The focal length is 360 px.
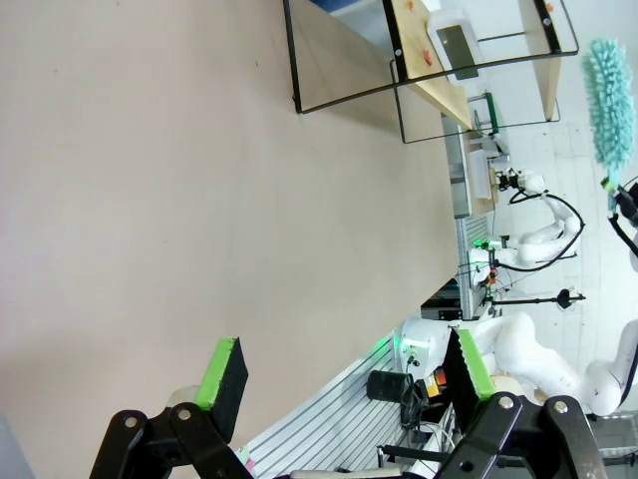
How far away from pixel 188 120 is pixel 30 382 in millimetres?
270

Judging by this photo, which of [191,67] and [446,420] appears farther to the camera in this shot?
[446,420]

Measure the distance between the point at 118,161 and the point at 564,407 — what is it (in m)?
0.319

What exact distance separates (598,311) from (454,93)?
3.307m

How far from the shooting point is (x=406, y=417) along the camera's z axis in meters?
1.051

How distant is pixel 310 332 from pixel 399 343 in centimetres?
63.4

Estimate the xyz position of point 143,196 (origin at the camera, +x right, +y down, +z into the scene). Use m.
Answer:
(-0.149, -0.041, 0.280)

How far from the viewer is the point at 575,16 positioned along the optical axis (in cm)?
214.7

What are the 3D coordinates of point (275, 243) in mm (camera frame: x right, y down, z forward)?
(-51, -1, 418)

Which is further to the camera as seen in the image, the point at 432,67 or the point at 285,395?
the point at 432,67

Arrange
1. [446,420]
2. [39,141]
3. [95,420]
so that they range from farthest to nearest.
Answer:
1. [446,420]
2. [95,420]
3. [39,141]

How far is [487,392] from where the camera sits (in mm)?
98

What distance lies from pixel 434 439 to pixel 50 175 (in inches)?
48.00

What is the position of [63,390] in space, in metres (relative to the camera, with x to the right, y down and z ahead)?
(-0.190, 0.108, 0.205)

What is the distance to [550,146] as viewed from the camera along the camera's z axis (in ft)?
9.051

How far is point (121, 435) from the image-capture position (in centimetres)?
8.3

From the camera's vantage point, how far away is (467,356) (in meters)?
0.118

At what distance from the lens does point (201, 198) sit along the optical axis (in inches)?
13.11

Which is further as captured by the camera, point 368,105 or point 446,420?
point 446,420

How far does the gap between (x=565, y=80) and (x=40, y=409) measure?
149.71 inches

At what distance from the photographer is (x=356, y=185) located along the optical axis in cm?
59.0

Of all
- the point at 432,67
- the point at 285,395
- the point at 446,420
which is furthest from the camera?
the point at 446,420

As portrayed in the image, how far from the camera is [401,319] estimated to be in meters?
0.719
